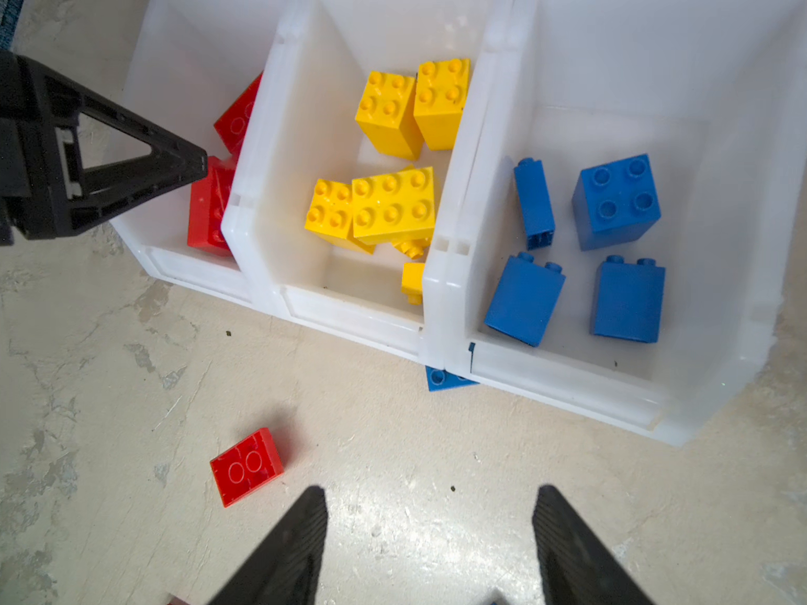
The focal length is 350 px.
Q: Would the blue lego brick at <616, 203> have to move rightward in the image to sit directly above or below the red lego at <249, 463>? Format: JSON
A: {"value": "no"}
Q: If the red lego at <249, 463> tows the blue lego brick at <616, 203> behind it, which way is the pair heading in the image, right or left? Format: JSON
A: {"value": "left"}
